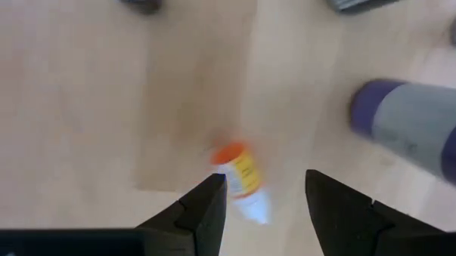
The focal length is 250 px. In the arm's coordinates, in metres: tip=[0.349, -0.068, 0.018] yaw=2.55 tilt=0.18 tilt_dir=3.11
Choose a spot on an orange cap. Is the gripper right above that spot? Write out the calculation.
Orange cap: pixel (229, 152)
Going straight down, the gripper lands at: (258, 163)
Gap right in the image ≈ -0.015 m
Gap up in the image ≈ 0.008 m
Image right, in the arm's axes = (cos(yaw), sin(yaw)) = (cos(2.55), sin(2.55)) = (-0.830, 0.558)
Image up, in the arm's axes = (-sin(yaw), cos(yaw)) = (-0.558, -0.830)
Move = gap right × image right + gap up × image up = -0.015 × (-0.830, 0.558) + 0.008 × (-0.558, -0.830) = (0.008, -0.015) m
New position = tip + move = (0.349, -0.068) + (0.008, -0.015) = (0.357, -0.083) m
Distance to move = √(0.008² + (-0.015)²) = 0.017 m
Lined up (within 0.02 m)? 0.017 < 0.02, so yes
